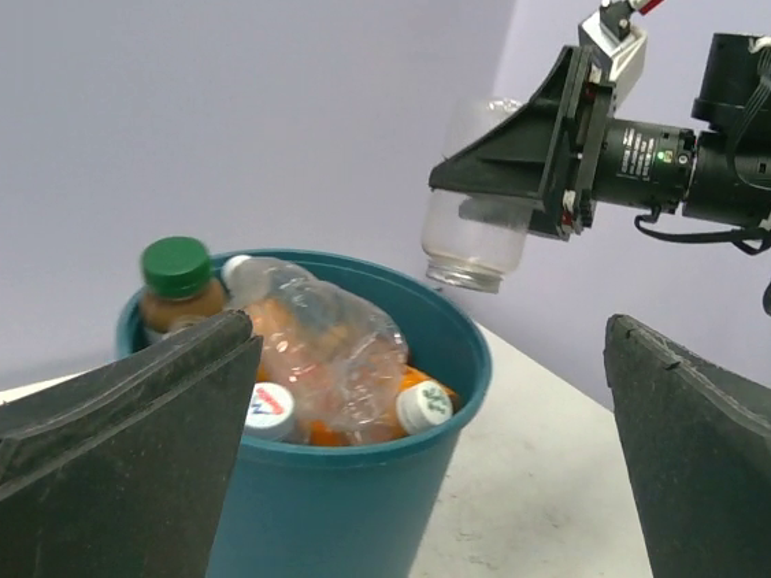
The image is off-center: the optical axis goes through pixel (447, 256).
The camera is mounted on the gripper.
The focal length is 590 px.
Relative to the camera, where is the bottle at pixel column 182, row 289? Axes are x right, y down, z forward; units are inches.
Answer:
(-6.2, 0.8, 13.9)
